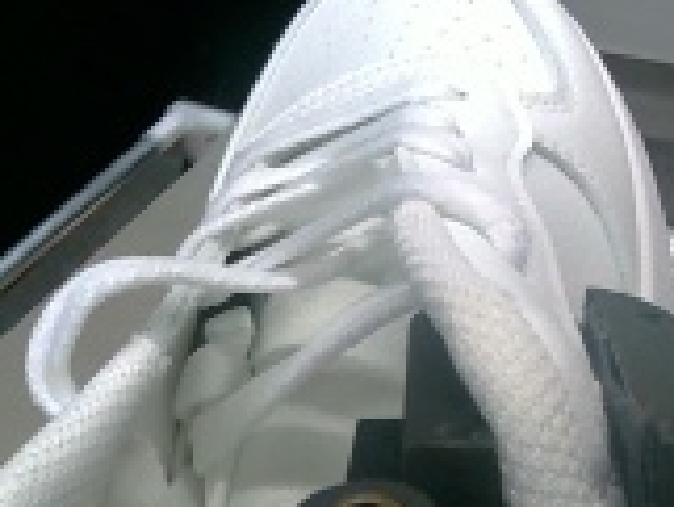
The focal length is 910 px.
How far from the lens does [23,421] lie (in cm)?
31.4

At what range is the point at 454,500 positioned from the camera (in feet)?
0.25

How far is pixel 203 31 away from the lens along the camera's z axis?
56.56 inches

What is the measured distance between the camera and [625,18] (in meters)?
1.67

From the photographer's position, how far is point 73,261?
1.225 feet

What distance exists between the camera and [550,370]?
0.08 meters

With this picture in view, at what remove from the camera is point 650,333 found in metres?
0.10

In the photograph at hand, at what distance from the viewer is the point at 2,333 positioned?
34.9 cm

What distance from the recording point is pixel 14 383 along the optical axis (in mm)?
328
